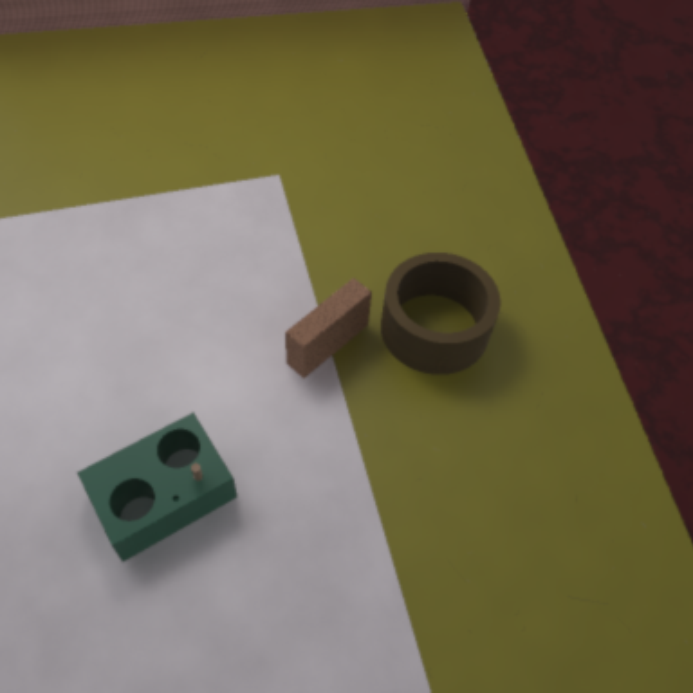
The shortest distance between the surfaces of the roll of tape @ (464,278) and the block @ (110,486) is 7 inches.
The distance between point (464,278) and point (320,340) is 6 inches.
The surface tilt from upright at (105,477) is 90 degrees.
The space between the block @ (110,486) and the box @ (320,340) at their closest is 4 inches.
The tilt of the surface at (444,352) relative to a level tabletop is 90 degrees.
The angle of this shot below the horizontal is 56 degrees.
